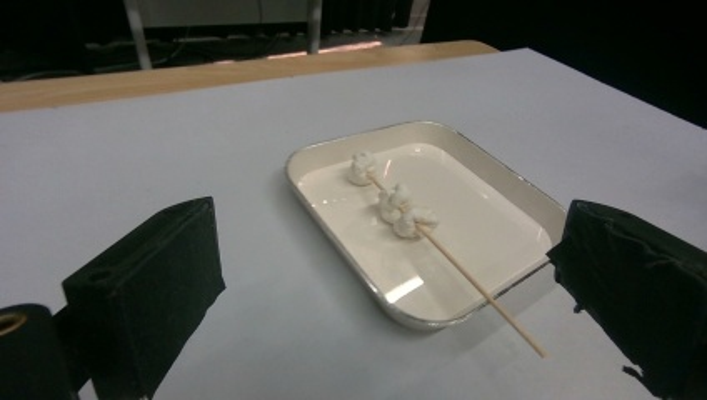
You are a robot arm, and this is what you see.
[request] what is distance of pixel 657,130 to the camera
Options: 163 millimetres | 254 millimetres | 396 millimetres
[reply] 396 millimetres
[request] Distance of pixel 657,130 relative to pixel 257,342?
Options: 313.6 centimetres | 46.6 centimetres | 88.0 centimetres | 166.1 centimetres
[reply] 46.6 centimetres
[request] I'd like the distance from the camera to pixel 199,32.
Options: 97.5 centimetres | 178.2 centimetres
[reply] 178.2 centimetres
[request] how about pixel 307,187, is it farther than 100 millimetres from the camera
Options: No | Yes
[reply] Yes
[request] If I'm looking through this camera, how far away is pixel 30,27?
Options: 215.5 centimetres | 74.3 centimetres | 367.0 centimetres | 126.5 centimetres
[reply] 126.5 centimetres
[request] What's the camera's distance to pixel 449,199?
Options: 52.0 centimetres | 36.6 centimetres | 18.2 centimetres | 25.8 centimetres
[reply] 25.8 centimetres
